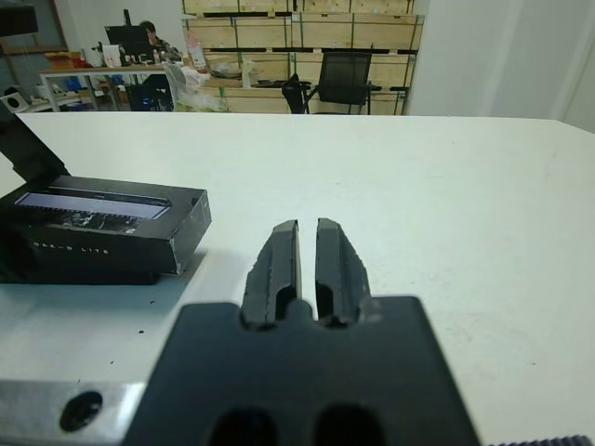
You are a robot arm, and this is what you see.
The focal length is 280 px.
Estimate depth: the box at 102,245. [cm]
14.9 cm.
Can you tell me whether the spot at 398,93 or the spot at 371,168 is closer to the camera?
The spot at 371,168.
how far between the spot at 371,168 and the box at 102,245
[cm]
28.8 cm.
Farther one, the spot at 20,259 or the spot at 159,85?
The spot at 159,85.
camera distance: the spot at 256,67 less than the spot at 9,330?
Nope.
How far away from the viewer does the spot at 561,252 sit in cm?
20.1 cm.
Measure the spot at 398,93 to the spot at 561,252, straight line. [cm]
269.8 cm.
